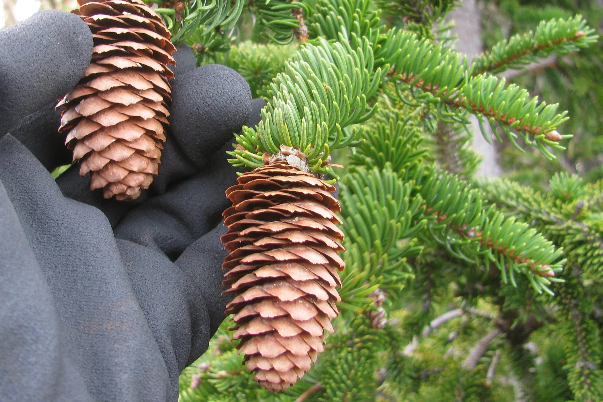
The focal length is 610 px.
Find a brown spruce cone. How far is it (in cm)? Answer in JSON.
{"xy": [282, 269], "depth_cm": 18.0}
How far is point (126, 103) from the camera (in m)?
0.201
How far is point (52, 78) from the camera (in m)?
0.201
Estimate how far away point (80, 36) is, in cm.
20.4
